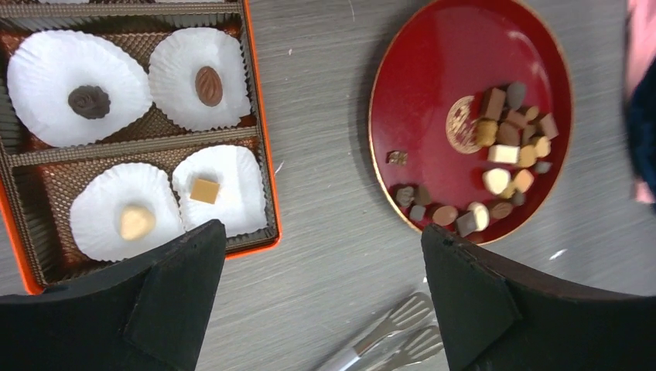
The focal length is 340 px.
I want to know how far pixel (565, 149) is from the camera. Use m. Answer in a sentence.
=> The distance between the lens and pixel (565, 149) is 0.447 metres.
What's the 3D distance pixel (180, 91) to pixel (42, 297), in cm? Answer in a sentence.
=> The real-world distance between pixel (180, 91) and pixel (42, 297) is approximately 28.4 centimetres.
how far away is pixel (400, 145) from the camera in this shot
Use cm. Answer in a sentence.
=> The distance between the lens and pixel (400, 145) is 39.5 centimetres.
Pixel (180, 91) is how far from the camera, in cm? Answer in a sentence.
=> The distance between the lens and pixel (180, 91) is 31.0 centimetres.
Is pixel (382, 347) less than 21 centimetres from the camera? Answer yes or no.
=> no
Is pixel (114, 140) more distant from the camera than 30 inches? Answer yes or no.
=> no
